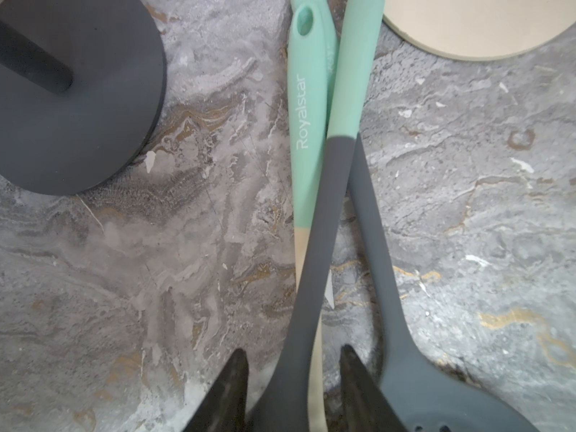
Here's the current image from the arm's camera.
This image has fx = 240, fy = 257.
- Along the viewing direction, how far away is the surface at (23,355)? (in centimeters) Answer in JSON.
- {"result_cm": 15.6}
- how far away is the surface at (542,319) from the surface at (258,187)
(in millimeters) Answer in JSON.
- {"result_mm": 168}
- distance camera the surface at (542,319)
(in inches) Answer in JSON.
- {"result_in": 4.9}
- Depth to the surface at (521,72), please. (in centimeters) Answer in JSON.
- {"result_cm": 13.2}
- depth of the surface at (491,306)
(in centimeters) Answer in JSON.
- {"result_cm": 12.7}
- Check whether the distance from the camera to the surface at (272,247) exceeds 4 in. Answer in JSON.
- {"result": true}
